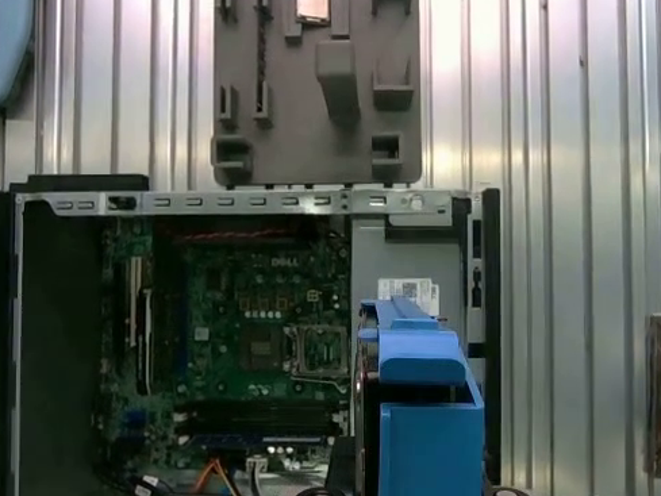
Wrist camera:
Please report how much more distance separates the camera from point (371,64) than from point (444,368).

roughly 42.9 centimetres

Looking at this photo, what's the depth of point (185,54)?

roughly 56.5 centimetres

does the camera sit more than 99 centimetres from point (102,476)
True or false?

false

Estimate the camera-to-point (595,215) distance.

roughly 52.1 centimetres

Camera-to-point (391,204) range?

roughly 36.6 centimetres

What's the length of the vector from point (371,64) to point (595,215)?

roughly 27.2 centimetres

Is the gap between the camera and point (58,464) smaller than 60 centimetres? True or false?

true

